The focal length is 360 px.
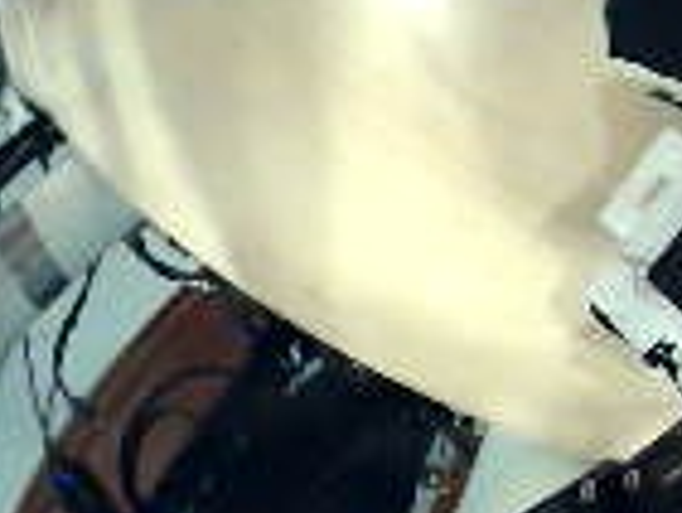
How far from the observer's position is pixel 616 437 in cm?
12.8

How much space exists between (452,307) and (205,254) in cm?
17.1

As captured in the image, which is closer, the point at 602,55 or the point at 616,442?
the point at 602,55

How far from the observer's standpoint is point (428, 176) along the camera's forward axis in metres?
0.09

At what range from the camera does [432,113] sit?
74 millimetres

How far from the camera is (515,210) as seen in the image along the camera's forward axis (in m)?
0.08

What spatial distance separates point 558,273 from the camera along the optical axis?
8.3 cm

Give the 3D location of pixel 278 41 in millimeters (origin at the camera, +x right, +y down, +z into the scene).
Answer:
(-20, -54, 88)

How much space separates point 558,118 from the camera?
5.6 cm

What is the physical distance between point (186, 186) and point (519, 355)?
172 millimetres

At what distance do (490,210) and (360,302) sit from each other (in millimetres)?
85

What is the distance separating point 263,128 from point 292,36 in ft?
0.12

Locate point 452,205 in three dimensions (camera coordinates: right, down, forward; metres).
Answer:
(0.027, -0.013, 0.089)

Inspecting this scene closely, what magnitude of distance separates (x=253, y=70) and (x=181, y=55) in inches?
1.65

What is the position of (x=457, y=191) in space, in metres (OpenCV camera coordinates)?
(0.028, -0.016, 0.085)

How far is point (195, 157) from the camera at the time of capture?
0.16m

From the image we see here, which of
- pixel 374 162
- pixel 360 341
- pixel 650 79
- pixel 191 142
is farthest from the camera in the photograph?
pixel 360 341

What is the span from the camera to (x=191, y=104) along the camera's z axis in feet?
0.45

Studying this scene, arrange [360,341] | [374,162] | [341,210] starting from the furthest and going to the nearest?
[360,341] → [341,210] → [374,162]

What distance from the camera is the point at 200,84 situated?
0.405 ft

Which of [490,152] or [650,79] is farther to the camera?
[490,152]

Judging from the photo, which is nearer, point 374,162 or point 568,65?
point 568,65
